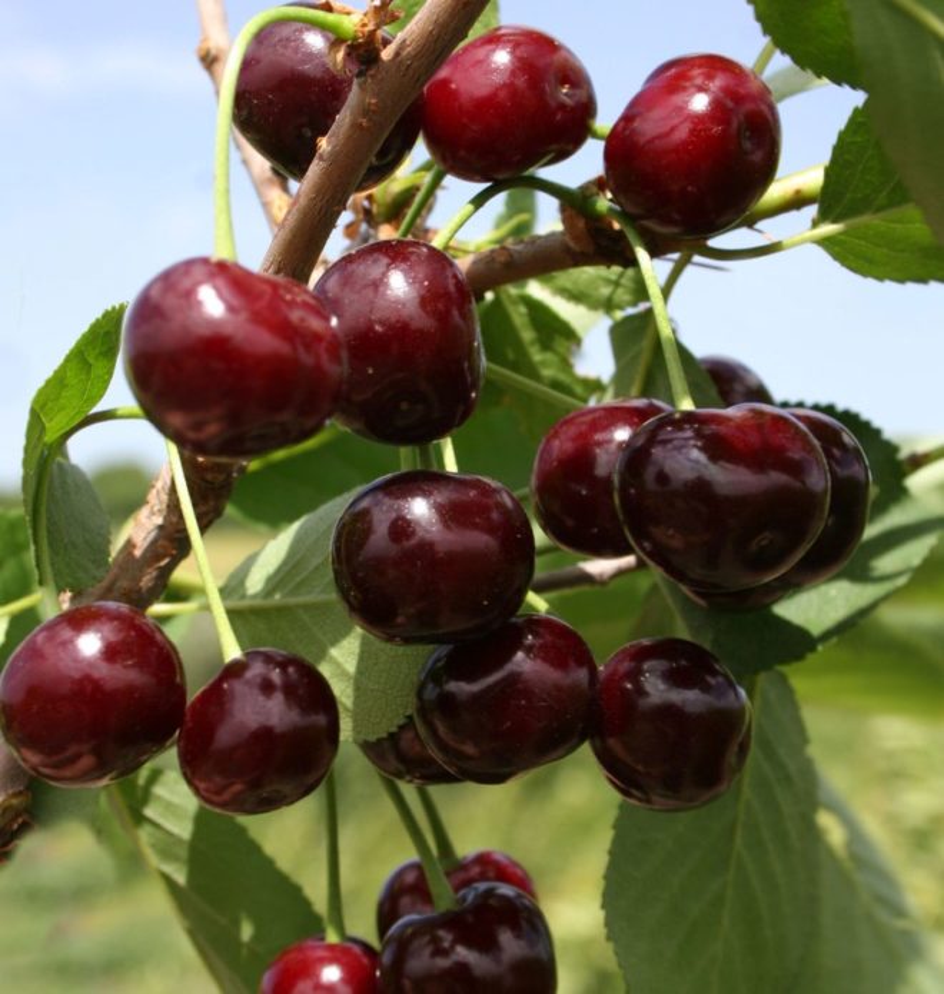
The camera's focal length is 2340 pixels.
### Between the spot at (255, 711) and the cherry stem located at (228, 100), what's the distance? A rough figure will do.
8 cm.

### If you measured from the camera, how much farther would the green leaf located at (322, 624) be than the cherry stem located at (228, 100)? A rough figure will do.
7 cm.

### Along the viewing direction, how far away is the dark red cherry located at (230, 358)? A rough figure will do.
25 cm.

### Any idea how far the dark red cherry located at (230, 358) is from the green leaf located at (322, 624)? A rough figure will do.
11 cm.

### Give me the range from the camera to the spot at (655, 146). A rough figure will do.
32 cm.

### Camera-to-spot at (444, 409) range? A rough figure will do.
29 cm.

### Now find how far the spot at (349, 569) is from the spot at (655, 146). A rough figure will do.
7 cm.

